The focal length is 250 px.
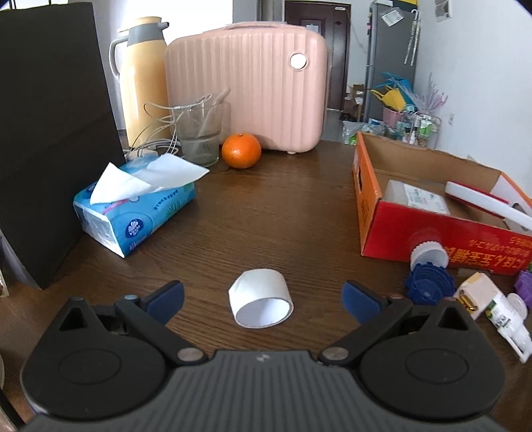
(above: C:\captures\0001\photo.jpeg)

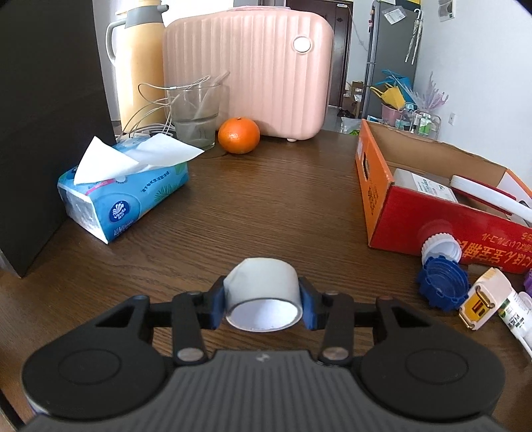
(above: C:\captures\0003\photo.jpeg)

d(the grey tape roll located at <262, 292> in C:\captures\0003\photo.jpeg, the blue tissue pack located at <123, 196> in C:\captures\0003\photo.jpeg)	6.9 in
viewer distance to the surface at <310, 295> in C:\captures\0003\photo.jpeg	4.3 in
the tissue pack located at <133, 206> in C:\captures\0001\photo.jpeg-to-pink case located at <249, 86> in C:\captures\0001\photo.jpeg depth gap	5.8 in
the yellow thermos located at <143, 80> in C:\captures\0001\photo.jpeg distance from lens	16.6 in
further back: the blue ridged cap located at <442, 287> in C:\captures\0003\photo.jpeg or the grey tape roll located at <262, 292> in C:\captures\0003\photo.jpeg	the blue ridged cap
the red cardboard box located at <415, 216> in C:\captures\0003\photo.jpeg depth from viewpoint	7.5 in
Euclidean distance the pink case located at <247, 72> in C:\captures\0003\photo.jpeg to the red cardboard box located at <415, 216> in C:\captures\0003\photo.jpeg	13.3 in
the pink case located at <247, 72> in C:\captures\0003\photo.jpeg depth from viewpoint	14.1 in
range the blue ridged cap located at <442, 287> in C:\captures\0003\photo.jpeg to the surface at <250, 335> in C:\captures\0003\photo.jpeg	6.7 in
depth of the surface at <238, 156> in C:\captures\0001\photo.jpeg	15.2 in
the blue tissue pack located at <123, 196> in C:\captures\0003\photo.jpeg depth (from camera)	8.3 in
